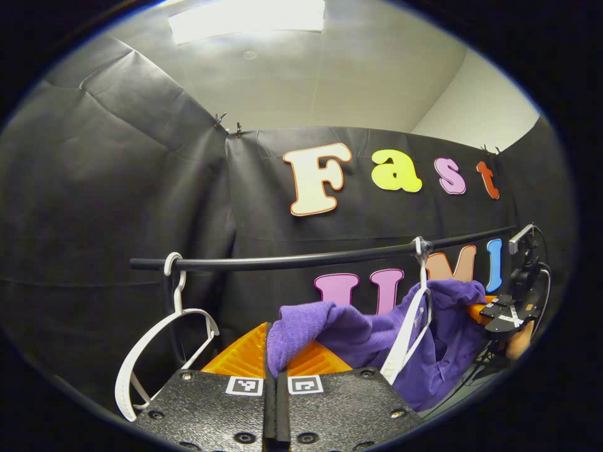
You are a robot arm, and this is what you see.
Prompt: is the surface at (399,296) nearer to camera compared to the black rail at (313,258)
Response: No

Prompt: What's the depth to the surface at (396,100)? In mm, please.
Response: 1636 mm

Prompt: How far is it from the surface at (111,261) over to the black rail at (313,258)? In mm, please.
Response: 338 mm

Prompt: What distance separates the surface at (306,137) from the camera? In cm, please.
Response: 86.5 cm

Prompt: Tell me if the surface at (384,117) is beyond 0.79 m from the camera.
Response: Yes

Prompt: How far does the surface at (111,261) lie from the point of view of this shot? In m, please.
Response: 0.223 m

